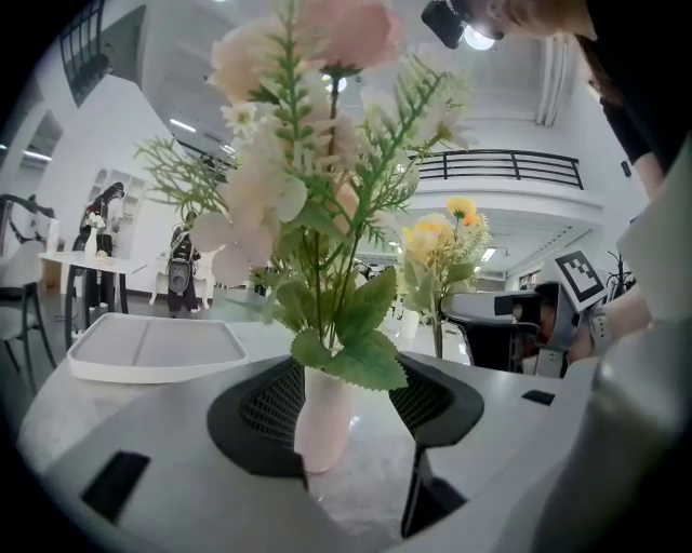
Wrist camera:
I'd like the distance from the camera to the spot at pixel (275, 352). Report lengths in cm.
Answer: The camera is 33.5 centimeters from the spot at pixel (275, 352).
